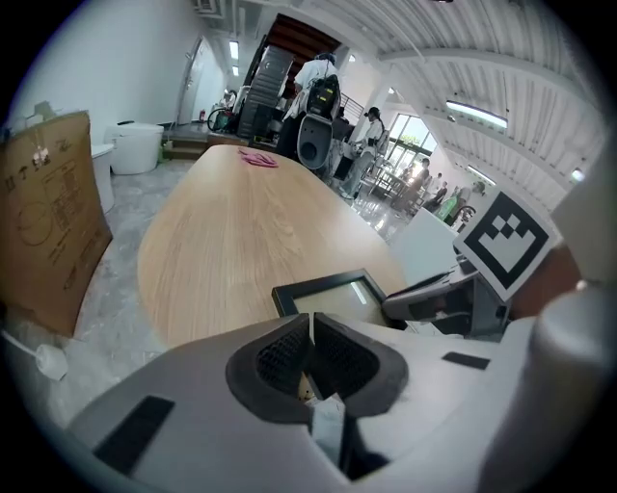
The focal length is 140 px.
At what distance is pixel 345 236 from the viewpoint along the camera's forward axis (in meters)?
0.309

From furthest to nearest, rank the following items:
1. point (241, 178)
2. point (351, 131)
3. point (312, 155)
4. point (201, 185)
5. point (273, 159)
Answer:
point (351, 131) > point (312, 155) > point (273, 159) > point (241, 178) > point (201, 185)

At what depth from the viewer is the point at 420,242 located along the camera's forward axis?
758 millimetres

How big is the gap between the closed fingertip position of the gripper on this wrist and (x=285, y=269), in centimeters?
8.7

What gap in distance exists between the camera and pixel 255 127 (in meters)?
1.682

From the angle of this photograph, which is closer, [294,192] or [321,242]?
[321,242]

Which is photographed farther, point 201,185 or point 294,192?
point 294,192

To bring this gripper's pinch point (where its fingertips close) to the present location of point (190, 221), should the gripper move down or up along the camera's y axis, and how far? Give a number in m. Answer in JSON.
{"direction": "up", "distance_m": 0.085}

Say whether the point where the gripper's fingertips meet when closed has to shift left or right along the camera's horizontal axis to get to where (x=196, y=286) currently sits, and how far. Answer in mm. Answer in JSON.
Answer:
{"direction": "left", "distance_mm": 121}

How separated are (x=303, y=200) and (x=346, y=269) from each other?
22.6 cm

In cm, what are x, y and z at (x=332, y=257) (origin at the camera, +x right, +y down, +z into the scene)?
(3.5, 2.3, 23.7)

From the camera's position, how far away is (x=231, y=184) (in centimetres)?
30.2

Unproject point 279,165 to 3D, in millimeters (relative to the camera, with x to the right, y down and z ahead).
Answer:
(-140, -346, 586)

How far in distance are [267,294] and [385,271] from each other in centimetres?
22.5

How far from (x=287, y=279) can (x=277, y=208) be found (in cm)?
17.1

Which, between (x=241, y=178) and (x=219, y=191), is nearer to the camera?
(x=219, y=191)

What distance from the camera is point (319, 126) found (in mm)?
1051

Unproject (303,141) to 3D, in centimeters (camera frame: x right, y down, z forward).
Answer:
(-6.5, -86.6, 107.4)

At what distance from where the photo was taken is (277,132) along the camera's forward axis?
2.217 meters

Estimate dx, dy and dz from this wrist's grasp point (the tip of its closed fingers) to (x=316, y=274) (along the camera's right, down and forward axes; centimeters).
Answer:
(0.0, -1.0, 8.6)

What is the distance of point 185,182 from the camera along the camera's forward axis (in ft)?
0.780

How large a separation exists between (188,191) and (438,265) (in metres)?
1.071

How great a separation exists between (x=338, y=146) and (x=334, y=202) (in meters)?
2.298

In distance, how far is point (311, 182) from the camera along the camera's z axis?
54.6 centimetres

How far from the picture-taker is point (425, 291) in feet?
0.396

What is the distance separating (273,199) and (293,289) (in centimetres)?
22.9

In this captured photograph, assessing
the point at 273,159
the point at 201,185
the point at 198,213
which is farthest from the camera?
the point at 273,159
